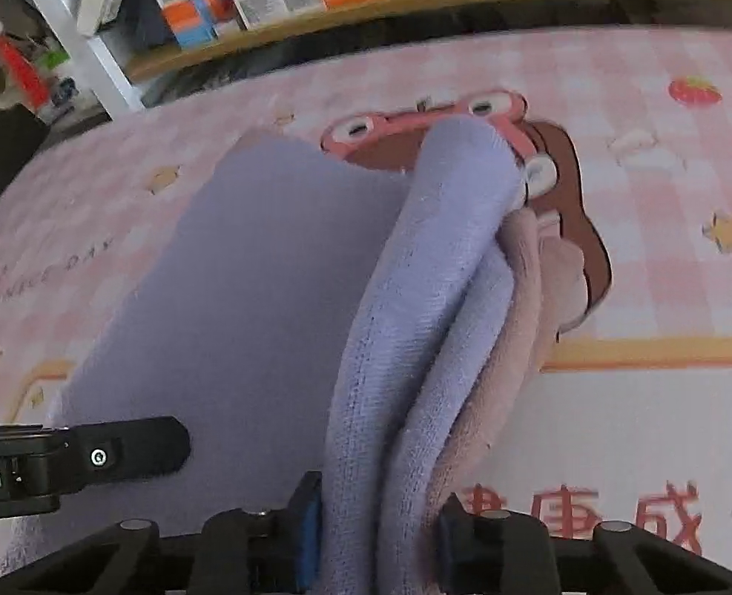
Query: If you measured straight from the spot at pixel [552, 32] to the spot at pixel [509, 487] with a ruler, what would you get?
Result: Roughly 14.7 in.
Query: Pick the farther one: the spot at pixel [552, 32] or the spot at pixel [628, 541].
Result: The spot at pixel [552, 32] is more distant.
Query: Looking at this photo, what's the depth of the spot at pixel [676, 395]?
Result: Depth: 7.3 in.
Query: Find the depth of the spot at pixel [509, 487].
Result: About 7.3 in from the camera.
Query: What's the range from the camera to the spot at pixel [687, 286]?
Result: Depth: 8.5 in.
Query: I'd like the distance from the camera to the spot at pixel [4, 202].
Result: Close to 23.0 in.
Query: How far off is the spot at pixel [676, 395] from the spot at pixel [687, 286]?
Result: Approximately 2.2 in.
